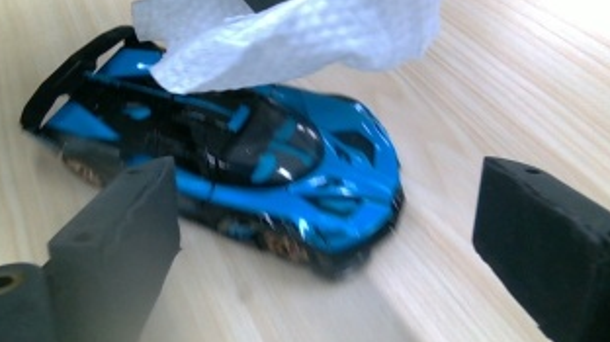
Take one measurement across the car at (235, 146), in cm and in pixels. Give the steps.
Physical size: about 15.5 cm
Edges: (52, 74), (399, 211)
Apparent size = sqrt((399 - 52)^2 + (211 - 74)^2) = 373 px
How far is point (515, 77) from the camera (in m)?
0.210
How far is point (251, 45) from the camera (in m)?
0.119
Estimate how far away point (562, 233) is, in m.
0.071
